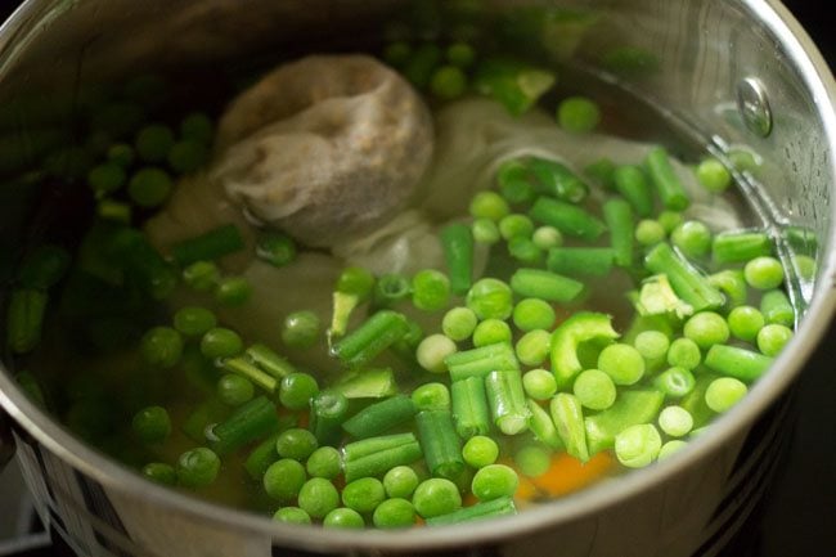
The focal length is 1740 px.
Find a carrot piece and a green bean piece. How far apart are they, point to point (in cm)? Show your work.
Carrot piece: at (572, 474), depth ≈ 33.8 cm
Green bean piece: at (476, 512), depth ≈ 31.9 cm
Offset in the image plane ≈ 2.0 cm
Depth offset = 33.8 - 31.9 = 1.9 cm
Total distance = √(offset in the image plane² + depth offset²) = √(2.0² + 1.9²) = 2.8 cm
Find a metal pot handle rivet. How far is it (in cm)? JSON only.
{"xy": [754, 106], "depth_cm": 36.7}
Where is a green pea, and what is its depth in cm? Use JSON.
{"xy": [436, 497], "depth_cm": 32.7}
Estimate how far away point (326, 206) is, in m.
0.376
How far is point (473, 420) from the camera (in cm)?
34.0
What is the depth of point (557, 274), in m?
0.370
